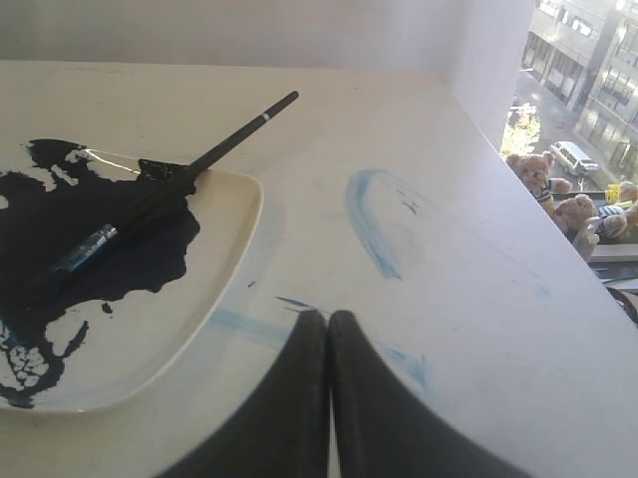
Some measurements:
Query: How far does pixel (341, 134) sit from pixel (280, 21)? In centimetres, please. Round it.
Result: 28 centimetres.
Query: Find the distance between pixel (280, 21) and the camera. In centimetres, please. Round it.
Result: 73 centimetres.
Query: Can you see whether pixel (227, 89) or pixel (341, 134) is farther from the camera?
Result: Pixel (227, 89).
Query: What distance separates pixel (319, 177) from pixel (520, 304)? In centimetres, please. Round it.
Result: 21 centimetres.
